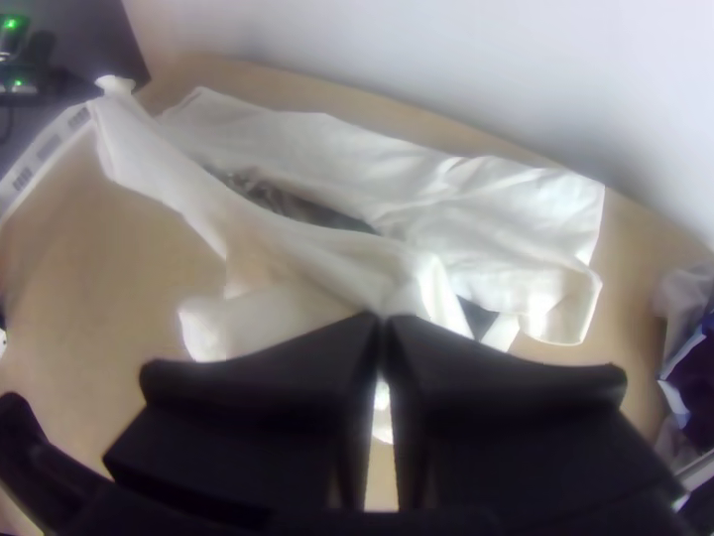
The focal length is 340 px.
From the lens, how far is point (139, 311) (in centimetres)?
30.6

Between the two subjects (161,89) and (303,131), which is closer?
(303,131)

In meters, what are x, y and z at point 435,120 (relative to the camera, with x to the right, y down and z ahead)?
(0.102, -0.192, 0.407)

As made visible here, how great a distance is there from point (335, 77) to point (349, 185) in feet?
1.36

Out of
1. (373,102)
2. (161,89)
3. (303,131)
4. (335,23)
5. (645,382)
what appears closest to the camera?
(645,382)

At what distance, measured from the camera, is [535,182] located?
10.62 inches

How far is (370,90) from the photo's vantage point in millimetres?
583

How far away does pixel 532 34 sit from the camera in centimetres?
32.6

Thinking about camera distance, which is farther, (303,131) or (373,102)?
(373,102)

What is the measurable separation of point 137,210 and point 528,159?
50.4cm

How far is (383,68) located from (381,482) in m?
0.59

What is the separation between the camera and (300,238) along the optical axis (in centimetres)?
16.6

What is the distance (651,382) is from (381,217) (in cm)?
29.8

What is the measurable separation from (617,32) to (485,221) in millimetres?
323

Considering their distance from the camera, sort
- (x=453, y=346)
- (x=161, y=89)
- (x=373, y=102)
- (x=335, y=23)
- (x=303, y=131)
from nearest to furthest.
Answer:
(x=453, y=346) → (x=303, y=131) → (x=373, y=102) → (x=335, y=23) → (x=161, y=89)

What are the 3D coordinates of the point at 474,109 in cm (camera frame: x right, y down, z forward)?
(19.0, -25.5, 48.7)

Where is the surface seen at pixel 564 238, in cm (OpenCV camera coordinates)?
(17.0, -2.0, 24.3)

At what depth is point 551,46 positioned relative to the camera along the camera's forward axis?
0.32 meters

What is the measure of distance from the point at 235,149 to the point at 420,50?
32.7cm

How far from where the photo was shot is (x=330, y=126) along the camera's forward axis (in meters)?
0.38

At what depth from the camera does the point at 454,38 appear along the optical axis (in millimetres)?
400

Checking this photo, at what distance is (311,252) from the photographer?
0.16 m
